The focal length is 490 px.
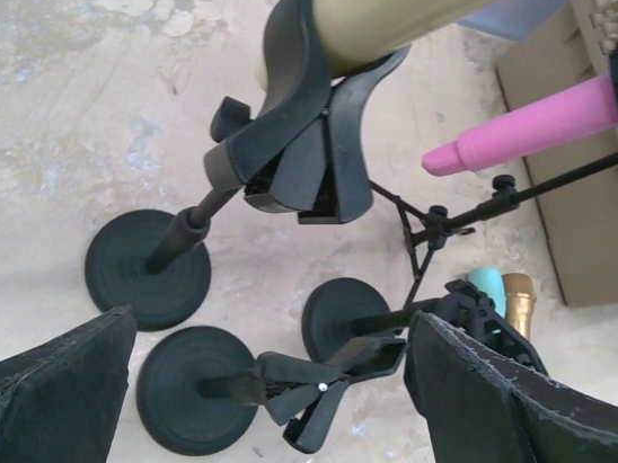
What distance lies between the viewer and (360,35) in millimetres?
149

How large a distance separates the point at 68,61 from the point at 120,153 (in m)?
0.101

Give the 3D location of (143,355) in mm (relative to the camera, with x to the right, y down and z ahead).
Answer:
(-142, 106, 409)

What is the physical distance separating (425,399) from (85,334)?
9.0 cm

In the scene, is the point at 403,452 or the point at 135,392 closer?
the point at 135,392

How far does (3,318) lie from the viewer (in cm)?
36.8

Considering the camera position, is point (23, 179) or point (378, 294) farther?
point (378, 294)

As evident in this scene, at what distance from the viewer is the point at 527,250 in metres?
0.701

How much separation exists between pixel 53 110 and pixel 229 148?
14.30 inches

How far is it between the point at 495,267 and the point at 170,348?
1.474 ft

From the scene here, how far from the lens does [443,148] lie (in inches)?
14.58

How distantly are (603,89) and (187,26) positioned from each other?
1.359 feet

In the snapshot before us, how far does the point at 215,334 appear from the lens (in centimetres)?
43.3

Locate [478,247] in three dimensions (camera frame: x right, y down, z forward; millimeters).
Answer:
(227, 21, 653)

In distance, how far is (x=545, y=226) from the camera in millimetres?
737

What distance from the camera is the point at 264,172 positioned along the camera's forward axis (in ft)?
0.502

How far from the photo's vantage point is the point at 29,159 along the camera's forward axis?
0.411 meters

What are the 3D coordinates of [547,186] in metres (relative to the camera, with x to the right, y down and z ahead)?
(0.209, -0.039, 0.427)

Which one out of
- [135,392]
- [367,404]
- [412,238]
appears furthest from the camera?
[412,238]

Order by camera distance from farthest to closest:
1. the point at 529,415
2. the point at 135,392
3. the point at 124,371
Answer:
the point at 135,392
the point at 124,371
the point at 529,415

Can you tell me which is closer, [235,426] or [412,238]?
[235,426]

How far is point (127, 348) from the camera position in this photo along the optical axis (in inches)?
5.47

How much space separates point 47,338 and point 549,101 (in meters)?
0.405
